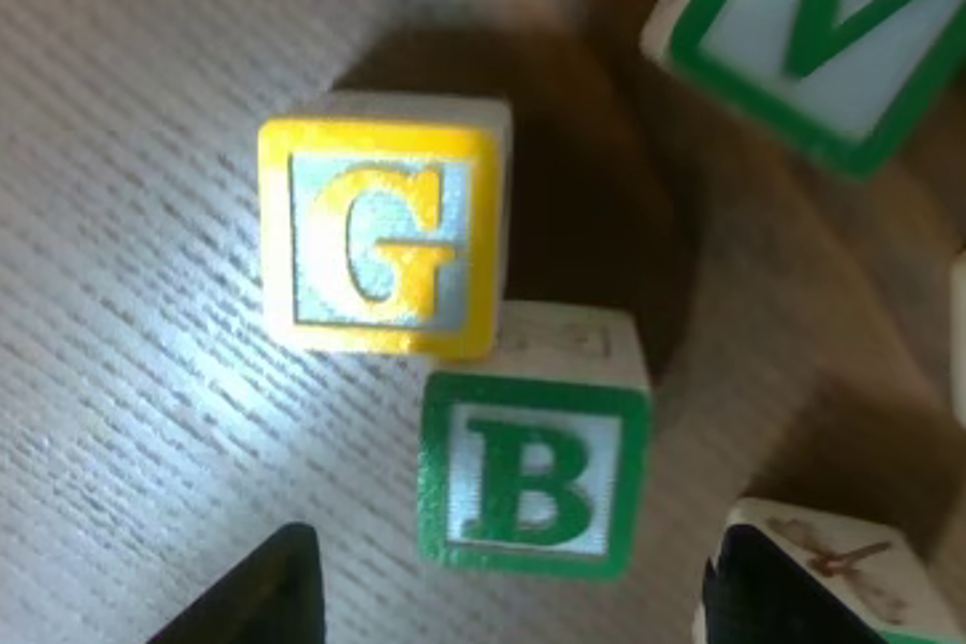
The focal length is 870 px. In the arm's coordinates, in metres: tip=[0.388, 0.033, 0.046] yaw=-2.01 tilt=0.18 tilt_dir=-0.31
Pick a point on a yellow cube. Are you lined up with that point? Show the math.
Yellow cube: pixel (381, 163)
Spot straight below the gripper: (506, 472)
Gap right in the image ≈ -0.015 m
Gap up in the image ≈ 0.042 m
Image right, in the arm's axes = (cos(yaw), sin(yaw)) = (cos(-2.01), sin(-2.01)) = (-0.425, -0.905)
Image up, in the arm's axes = (-sin(yaw), cos(yaw)) = (0.905, -0.425)
Move = gap right × image right + gap up × image up = -0.015 × (-0.425, -0.905) + 0.042 × (0.905, -0.425) = (0.044, -0.004) m
Goal = tip + move = (0.388, 0.033) + (0.044, -0.004) = (0.432, 0.029) m
Length of the move = √(0.044² + (-0.004)²) = 0.044 m
Lined up (within 0.02 m)? 0.044 ≥ 0.02, so no
